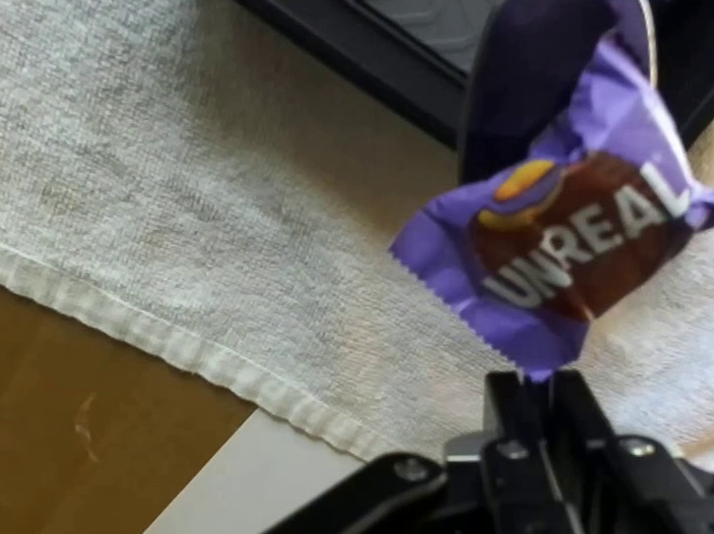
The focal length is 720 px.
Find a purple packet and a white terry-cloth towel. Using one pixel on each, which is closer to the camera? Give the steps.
Purple packet: at (538, 243), depth ~ 13.3 cm
White terry-cloth towel: at (83, 130), depth ~ 24.5 cm
Depths: 13.3 < 24.5
Closer to the camera: purple packet
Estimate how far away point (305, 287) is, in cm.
26.6
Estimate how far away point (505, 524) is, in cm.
9.9
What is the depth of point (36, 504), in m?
0.311
